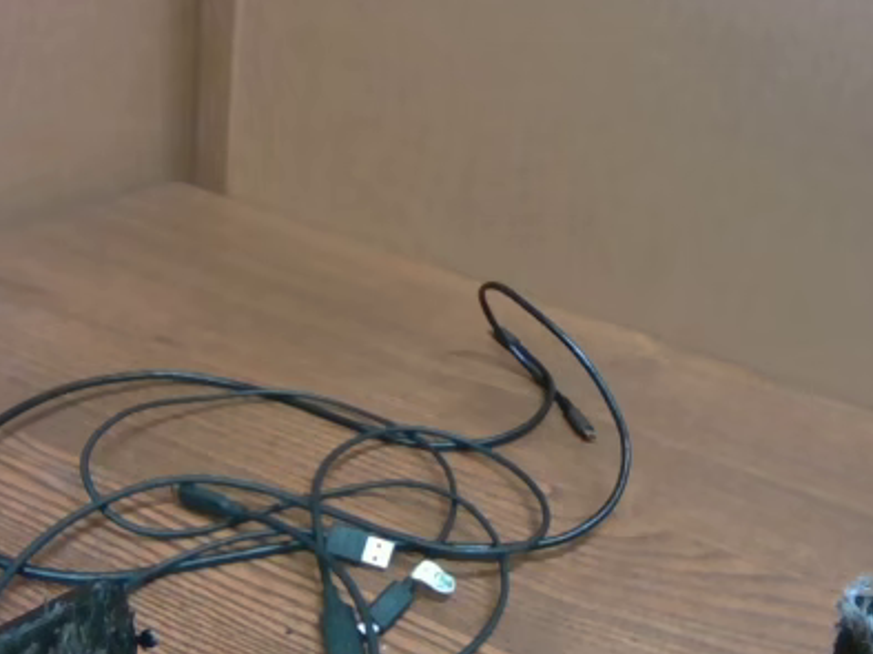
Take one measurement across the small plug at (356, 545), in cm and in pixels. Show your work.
Physical size ≈ 3.1 cm
Edge pixels: (327, 536), (390, 557)
Size in the image = sqrt((390 - 327)^2 + (557 - 536)^2) = 66 px
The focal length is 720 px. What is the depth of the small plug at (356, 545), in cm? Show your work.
Depth = focal length * physical size / size in the image = 720 * 3.1 / 66 = 33.8 cm
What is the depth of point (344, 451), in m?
0.397
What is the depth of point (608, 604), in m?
0.343
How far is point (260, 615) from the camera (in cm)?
29.7
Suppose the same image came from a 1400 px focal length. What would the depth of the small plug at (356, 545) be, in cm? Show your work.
Depth = focal length * physical size / size in the image = 1400 * 3.1 / 66 = 65.8 cm
